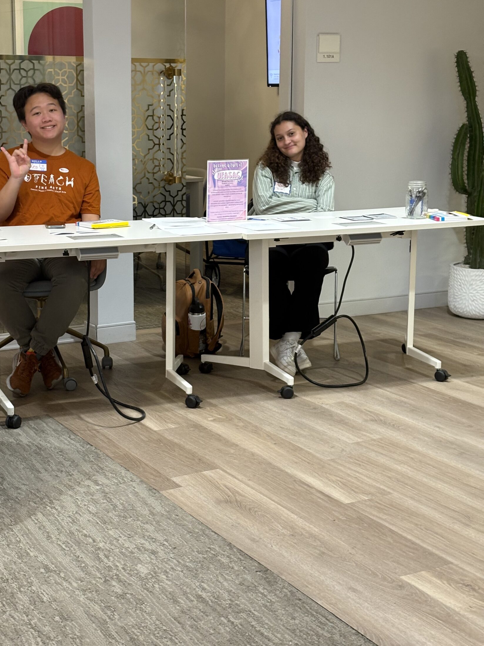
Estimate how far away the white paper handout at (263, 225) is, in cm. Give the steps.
Edges: (229, 224), (288, 224)
Actual size: about 26.7 cm
Size in pixels = 288 - 229 = 59 px
Focal length: about 860 px
Depth = focal length * actual size / size in pixels = 860 * 26.7 / 59 = 389.2 cm
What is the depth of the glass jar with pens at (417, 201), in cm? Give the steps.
Edges: (416, 180), (416, 218)
Actual size: about 18.1 cm
Size in pixels = 218 - 180 = 38 px
Depth = focal length * actual size / size in pixels = 860 * 18.1 / 38 = 409.6 cm
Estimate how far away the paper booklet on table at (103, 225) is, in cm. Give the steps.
Edges: (78, 225), (129, 223)
Actual size: about 22.8 cm
Size in pixels = sqrt((129 - 78)^2 + (225 - 223)^2) = 51 px
Depth = focal length * actual size / size in pixels = 860 * 22.8 / 51 = 384.5 cm
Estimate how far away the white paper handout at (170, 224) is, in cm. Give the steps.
Edges: (142, 221), (205, 218)
Actual size: about 29.9 cm
Size in pixels = sqrt((205 - 142)^2 + (221 - 218)^2) = 63 px
Depth = focal length * actual size / size in pixels = 860 * 29.9 / 63 = 408.2 cm
